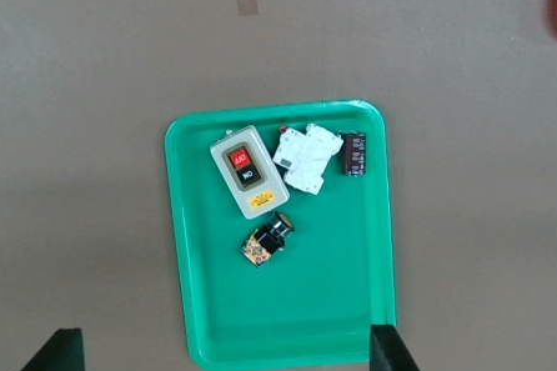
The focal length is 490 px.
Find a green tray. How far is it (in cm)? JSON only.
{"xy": [304, 309], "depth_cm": 63.3}
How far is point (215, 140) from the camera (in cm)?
60.2
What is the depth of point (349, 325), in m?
0.635
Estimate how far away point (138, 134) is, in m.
0.609
